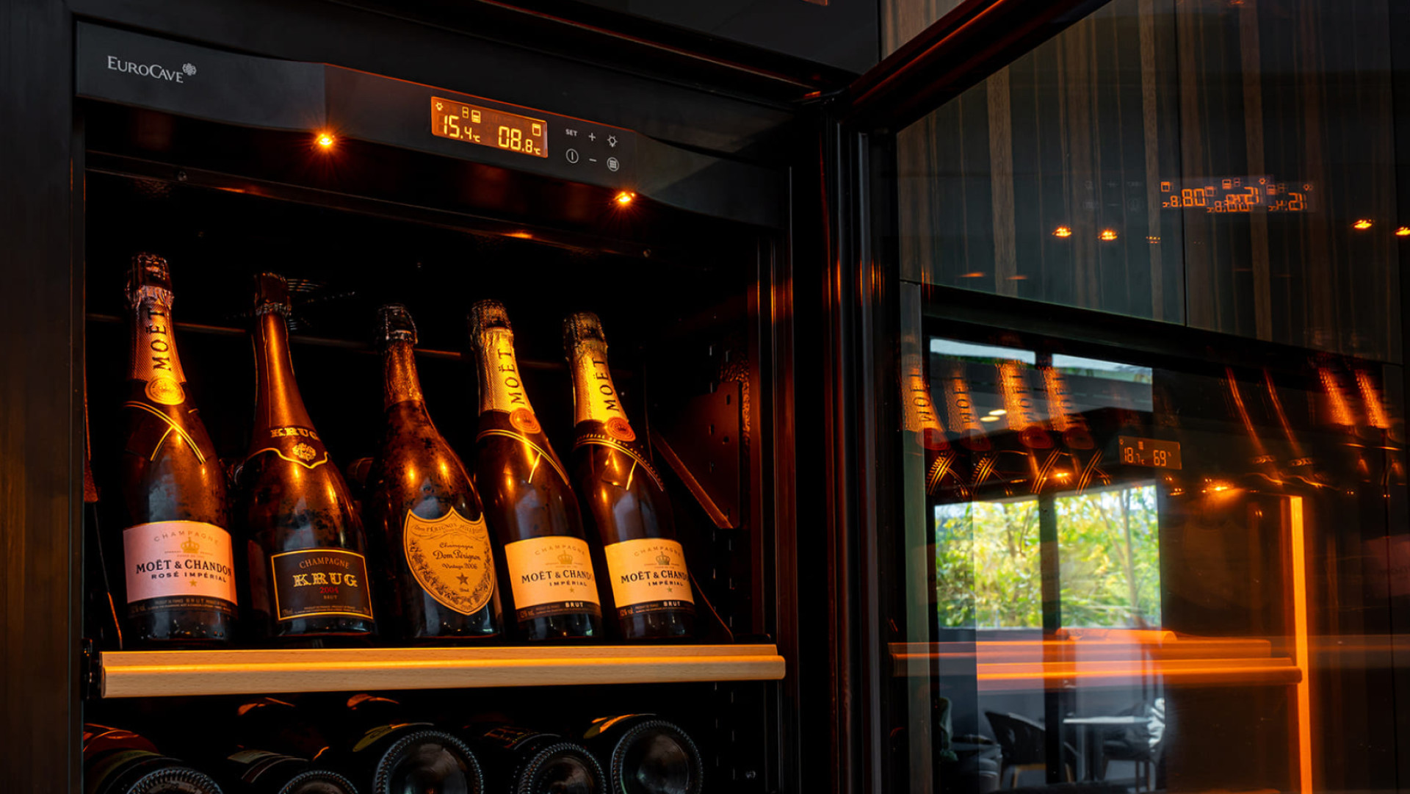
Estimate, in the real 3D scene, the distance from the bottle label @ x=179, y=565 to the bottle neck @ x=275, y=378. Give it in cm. About 27.3 cm
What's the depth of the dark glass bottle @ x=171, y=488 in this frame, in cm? About 135.6 cm
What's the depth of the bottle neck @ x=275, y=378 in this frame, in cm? About 144.6 cm
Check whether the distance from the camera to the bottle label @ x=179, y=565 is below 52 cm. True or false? False
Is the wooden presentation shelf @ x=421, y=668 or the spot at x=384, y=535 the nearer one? The wooden presentation shelf @ x=421, y=668
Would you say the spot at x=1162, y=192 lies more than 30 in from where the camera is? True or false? True
